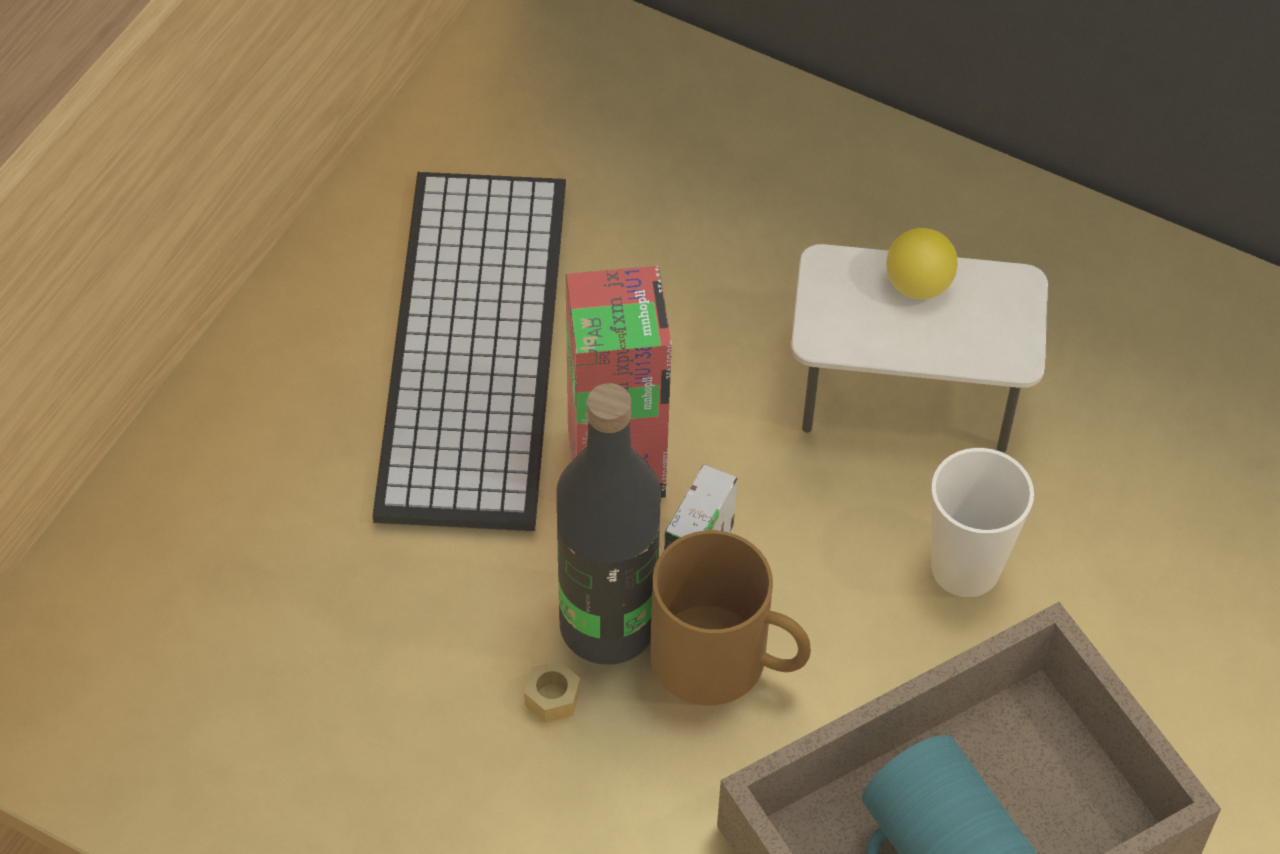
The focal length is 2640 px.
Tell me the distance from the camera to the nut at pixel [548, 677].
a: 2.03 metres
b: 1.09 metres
a
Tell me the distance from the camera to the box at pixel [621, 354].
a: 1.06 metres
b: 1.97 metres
b
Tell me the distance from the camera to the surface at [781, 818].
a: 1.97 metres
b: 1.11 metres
a
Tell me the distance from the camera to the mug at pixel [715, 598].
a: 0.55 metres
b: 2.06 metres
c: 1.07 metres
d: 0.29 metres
b
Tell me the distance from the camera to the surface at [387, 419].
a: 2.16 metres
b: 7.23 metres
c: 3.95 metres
a
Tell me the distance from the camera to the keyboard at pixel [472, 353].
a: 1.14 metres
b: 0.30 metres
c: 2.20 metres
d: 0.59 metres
c
